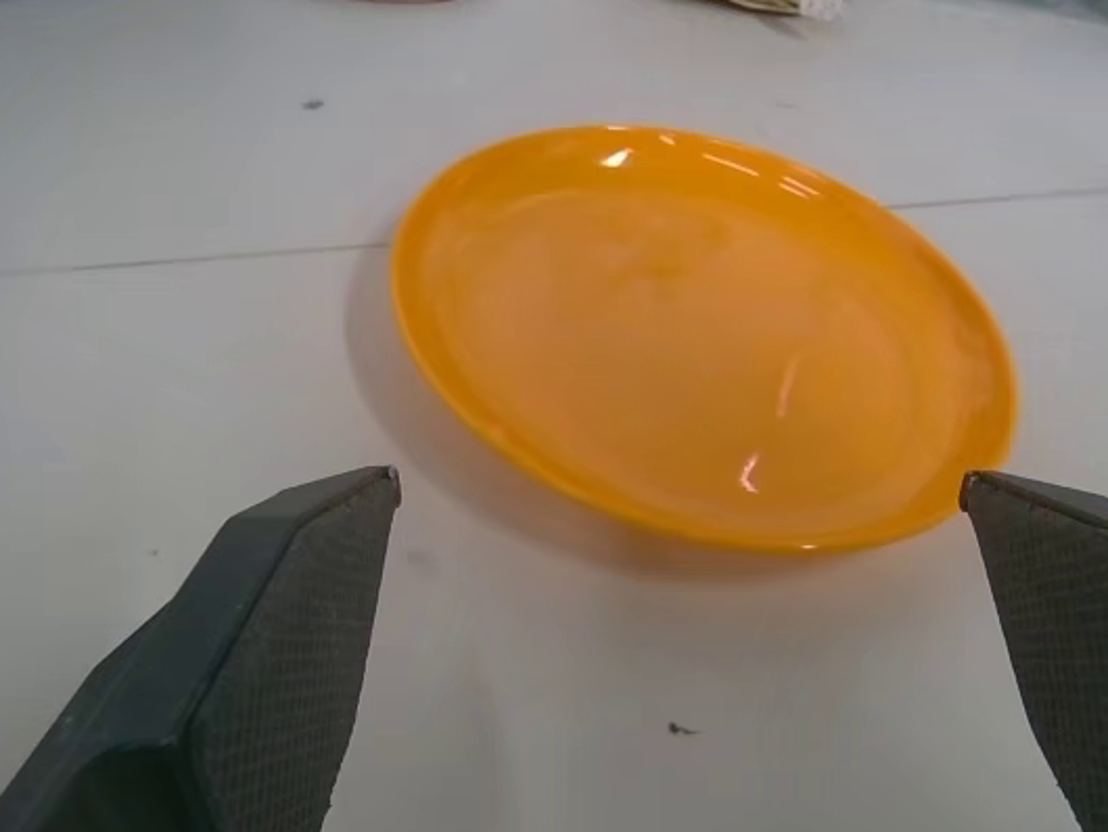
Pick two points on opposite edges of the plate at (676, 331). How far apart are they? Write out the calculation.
Physical size: about 18.8 cm
Opposite edges: (393, 257), (1012, 419)
Size in the image = sqrt((1012 - 393)^2 + (419 - 257)^2) = 640 px
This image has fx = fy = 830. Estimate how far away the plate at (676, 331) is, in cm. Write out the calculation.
Depth = focal length * physical size / size in the image = 830 * 18.8 / 640 = 24.4 cm
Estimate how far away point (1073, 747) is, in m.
0.080
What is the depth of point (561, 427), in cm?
21.7
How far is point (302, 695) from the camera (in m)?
0.073
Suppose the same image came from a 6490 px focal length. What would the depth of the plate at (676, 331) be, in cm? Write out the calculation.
Depth = focal length * physical size / size in the image = 6490 * 18.8 / 640 = 190.6 cm
